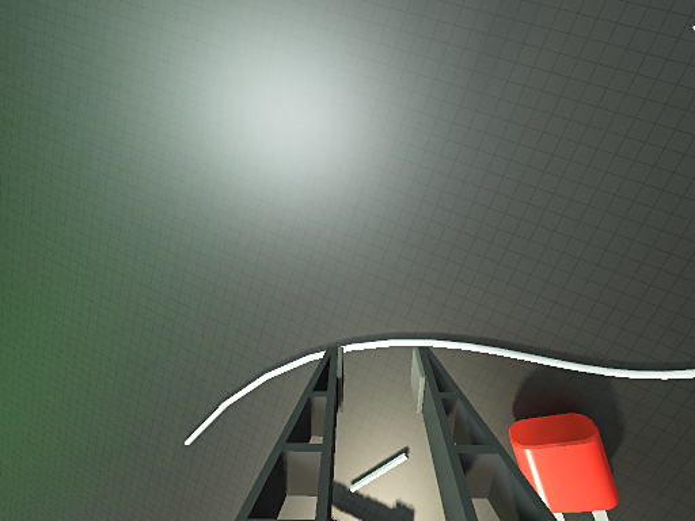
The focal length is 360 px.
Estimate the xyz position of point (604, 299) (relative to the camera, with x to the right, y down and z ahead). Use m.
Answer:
(0.137, 0.021, 0.191)

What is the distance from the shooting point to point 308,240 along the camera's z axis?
0.759ft

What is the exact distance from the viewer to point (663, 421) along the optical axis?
7.69 inches

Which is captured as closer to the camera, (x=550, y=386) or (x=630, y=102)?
(x=630, y=102)

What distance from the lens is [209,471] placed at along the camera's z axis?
0.978 ft

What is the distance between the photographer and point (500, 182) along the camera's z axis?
19.4 centimetres

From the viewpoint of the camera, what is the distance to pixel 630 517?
0.210 m

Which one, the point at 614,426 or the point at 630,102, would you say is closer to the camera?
the point at 630,102

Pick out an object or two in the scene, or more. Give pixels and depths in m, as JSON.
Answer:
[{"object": "charger", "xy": [565, 463], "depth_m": 0.189}]

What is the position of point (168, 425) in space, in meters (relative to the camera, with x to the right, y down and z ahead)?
(-0.149, 0.138, 0.300)

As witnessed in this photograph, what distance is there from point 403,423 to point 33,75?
1.202 ft

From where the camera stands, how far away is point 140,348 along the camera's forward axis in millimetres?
291

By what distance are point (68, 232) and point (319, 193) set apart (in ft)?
0.712

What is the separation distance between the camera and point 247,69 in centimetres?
22.0

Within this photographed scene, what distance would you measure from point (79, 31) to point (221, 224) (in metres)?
0.165

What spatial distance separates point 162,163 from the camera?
0.250 meters

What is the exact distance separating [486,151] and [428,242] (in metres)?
0.058

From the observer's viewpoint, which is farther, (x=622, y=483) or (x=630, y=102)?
(x=622, y=483)
